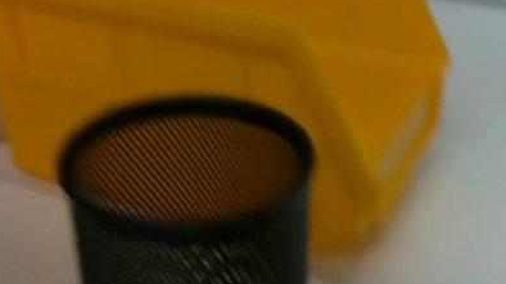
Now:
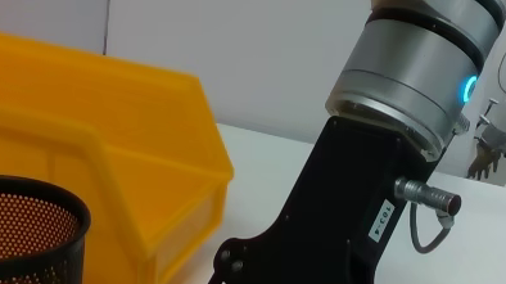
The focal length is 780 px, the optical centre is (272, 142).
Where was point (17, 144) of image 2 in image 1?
[203, 49]
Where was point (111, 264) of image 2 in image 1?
[324, 188]
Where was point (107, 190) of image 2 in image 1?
[317, 102]
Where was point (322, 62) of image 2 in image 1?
out of view
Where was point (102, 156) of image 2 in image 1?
[310, 59]
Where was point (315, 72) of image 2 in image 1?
out of view
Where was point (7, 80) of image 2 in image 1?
out of view
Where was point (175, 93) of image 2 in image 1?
out of view
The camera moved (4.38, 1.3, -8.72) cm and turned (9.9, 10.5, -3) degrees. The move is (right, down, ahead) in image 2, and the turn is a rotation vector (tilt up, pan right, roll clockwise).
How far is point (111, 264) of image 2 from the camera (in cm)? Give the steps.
Match in image 1: (324, 188)
Lens distortion: small
Without the rotation = (324, 188) rotated by (-9.9, -10.5, 3) degrees = (174, 326)
Shift in x = 174 - 111 = 63 px
Pixels from centre = 174 - 272 = -98 px
Depth = (focal length * move right - pixels from centre * move ahead) / shift = (780 * 4.38 - (-98) * (-8.72)) / 63 = (3416.4 - 854.56) / 63 = 2561.84 / 63 = 40.7 cm
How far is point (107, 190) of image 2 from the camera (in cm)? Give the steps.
Match in image 1: (317, 102)
Lens distortion: small
Without the rotation = (317, 102) rotated by (-9.9, -10.5, 3) degrees = (172, 236)
Shift in x = 172 - 107 = 65 px
Pixels from centre = 172 - 272 = -100 px
Depth = (focal length * move right - pixels from centre * move ahead) / shift = (780 * 4.38 - (-100) * (-8.72)) / 65 = (3416.4 - 872) / 65 = 2544.4 / 65 = 39.1 cm
